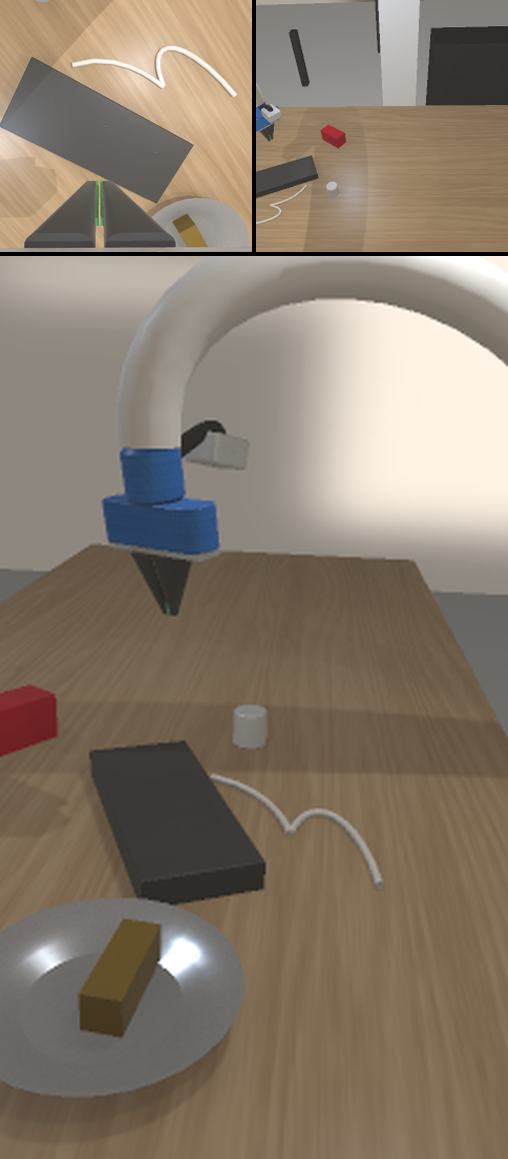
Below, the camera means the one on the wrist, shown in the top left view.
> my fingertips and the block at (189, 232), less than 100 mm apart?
No.
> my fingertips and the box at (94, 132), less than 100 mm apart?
No.
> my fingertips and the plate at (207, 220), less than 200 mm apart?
No.
